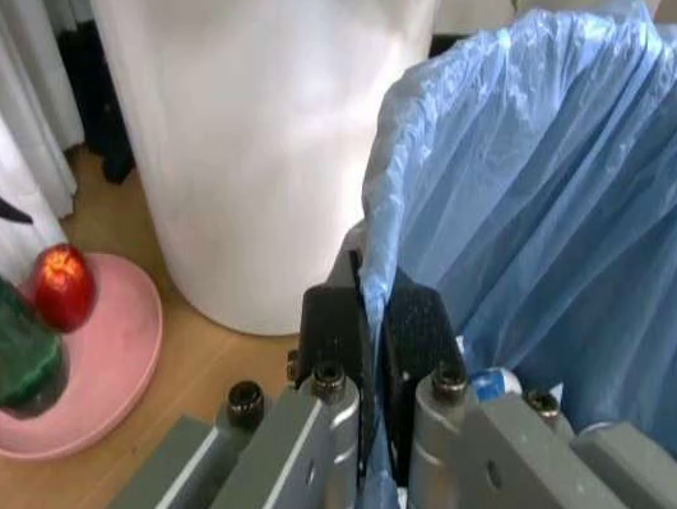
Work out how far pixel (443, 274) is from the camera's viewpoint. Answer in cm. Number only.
22.7
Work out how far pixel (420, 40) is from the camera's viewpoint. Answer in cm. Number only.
39.3
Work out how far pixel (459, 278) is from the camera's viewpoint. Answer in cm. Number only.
23.5
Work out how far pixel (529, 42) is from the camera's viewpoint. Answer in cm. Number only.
15.7
